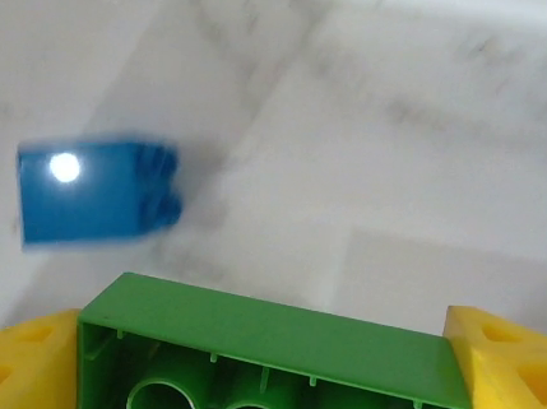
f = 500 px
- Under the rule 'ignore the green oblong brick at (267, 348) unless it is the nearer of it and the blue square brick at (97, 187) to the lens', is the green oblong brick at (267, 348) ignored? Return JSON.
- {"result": "no"}
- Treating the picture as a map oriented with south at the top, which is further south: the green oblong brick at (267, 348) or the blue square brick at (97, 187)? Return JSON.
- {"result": "the blue square brick"}
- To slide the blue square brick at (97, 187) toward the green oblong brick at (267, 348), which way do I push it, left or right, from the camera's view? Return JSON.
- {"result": "right"}
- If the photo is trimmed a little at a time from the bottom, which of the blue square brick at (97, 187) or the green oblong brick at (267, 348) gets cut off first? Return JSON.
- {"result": "the green oblong brick"}
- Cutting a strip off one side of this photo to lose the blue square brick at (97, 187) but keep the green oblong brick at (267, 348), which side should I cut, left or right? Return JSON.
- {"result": "left"}
